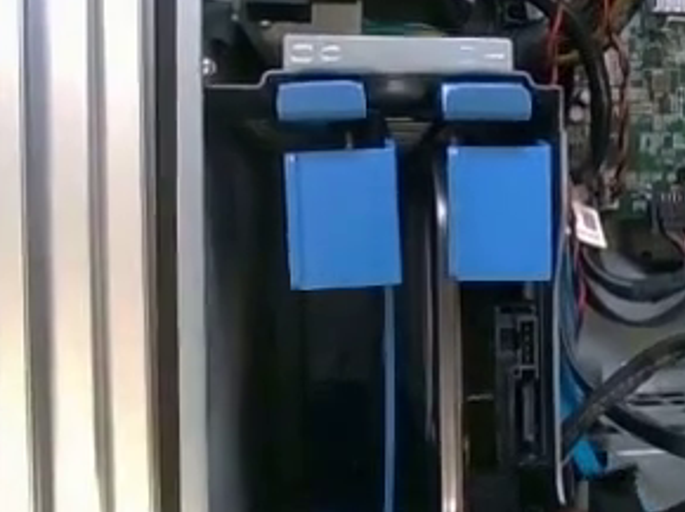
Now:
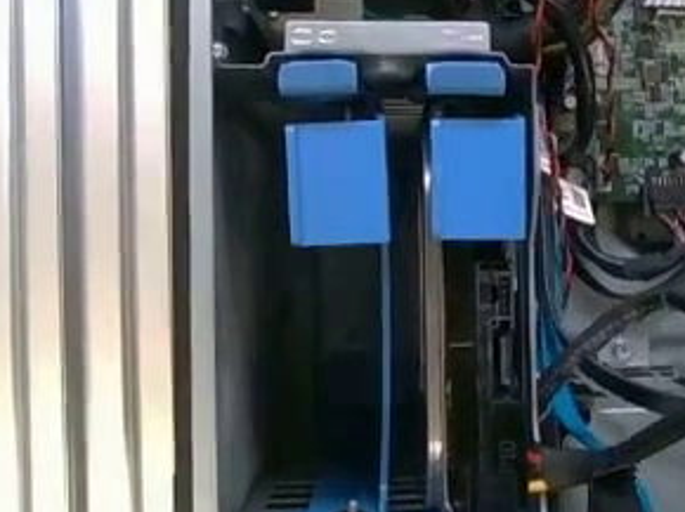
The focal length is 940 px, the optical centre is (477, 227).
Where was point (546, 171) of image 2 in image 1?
[565, 197]
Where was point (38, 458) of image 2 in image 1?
[2, 496]
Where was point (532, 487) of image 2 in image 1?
out of view
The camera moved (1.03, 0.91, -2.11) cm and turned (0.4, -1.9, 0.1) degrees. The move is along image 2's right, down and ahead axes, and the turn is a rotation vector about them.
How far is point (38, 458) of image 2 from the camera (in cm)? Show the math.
In image 1: (2, 496)
Lens distortion: small
Corrected for the turn = (2, 496) rotated by (-0.4, 1.9, -0.1) degrees = (40, 500)
Parallax in y = 500 - 458 = 42 px
Pixels from centre = 500 - 227 = 273 px
Depth = (focal length * move down - pixels from centre * move ahead) / parallax = (940 * 0.91 - 273 * (-2.11)) / 42 = (855.4 - (-576.03)) / 42 = 1431.43 / 42 = 34.1 cm
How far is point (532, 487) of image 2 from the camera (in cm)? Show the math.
In image 1: out of view, so can't triangulate
Depth: about 19.9 cm
